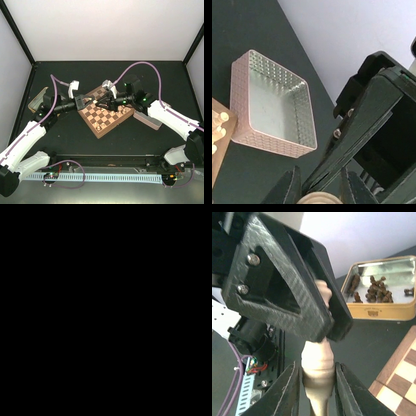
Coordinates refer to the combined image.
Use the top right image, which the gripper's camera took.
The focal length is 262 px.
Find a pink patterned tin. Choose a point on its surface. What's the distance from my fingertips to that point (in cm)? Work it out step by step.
Where the fingertips would meet: pixel (321, 184), depth ≈ 9.6 cm
Pink patterned tin: pixel (275, 102), depth ≈ 55.6 cm
Ahead = object depth - fingertip depth = 55.6 - 9.6 = 46.0 cm
Right of the fingertips ≈ -9.4 cm
Down from the fingertips ≈ -1.4 cm
Distance = √(ahead² + right² + down²) = √(46.0² + (-9.4)² + (-1.4)²) = 47.0 cm
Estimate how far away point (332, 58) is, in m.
0.810
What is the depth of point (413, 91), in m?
0.149
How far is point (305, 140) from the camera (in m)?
0.547
